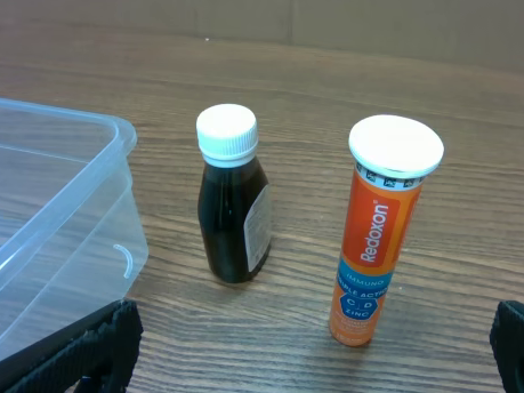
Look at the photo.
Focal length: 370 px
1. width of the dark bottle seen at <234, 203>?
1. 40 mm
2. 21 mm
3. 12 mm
1
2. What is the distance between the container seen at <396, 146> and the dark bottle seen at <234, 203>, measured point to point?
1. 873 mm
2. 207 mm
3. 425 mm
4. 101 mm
4
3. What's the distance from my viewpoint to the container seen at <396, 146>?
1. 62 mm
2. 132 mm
2
